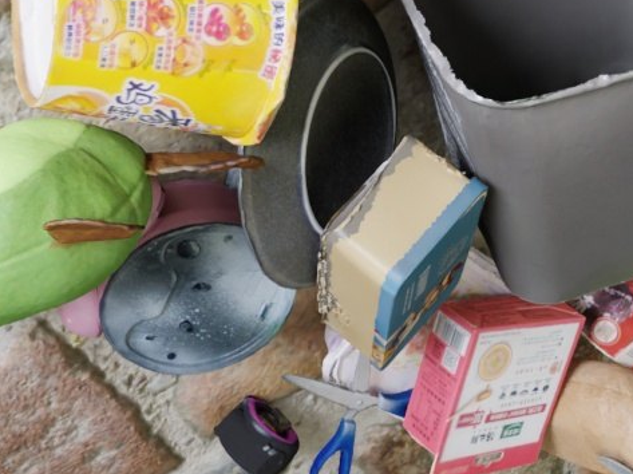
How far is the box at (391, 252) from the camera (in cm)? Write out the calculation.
Edges: (461, 172), (327, 327)
Real size ≈ 12.1 cm
Size in pixels = sqrt((461 - 327)^2 + (327 - 172)^2) = 205 px
Focal length ≈ 1230 px
Depth = focal length * real size / size in pixels = 1230 * 12.1 / 205 = 72.6 cm
